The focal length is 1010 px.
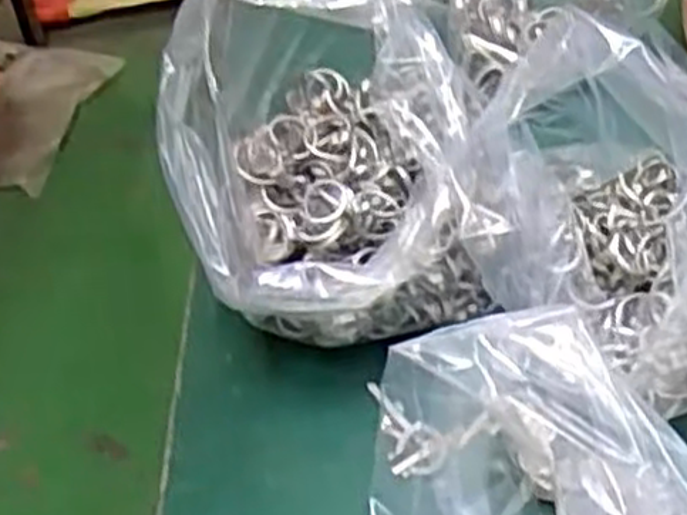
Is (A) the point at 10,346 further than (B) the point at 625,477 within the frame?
Yes

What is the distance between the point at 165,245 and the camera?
1.608 meters

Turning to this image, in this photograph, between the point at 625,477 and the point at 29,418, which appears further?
the point at 29,418

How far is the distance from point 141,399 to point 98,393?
56 mm

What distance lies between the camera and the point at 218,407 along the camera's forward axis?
473 millimetres

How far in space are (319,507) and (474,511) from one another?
0.268 feet

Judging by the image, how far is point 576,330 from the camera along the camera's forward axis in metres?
0.338

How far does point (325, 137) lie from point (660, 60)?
15.9 centimetres

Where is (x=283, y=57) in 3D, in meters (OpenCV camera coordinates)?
(-0.028, -0.093, 0.468)

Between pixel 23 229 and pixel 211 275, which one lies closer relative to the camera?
pixel 211 275

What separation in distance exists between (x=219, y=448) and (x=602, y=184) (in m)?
0.213

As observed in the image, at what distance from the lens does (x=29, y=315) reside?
1450 mm

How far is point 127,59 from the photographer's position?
70.18 inches

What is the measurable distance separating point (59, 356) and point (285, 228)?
1.014 metres

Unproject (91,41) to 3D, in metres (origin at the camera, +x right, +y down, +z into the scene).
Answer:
(-0.438, -0.380, 1.790)

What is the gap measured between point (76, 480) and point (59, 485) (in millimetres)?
20

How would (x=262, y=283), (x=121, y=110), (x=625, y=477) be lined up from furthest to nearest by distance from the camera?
(x=121, y=110) > (x=262, y=283) > (x=625, y=477)

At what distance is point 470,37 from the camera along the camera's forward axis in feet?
1.897

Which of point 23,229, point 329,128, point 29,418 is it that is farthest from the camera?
point 23,229

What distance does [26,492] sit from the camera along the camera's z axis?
127.3 cm

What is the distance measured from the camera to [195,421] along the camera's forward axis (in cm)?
46.5

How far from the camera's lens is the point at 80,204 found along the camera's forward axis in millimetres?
1681

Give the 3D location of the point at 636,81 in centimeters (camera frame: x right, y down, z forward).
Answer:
(12.8, -7.6, 42.6)
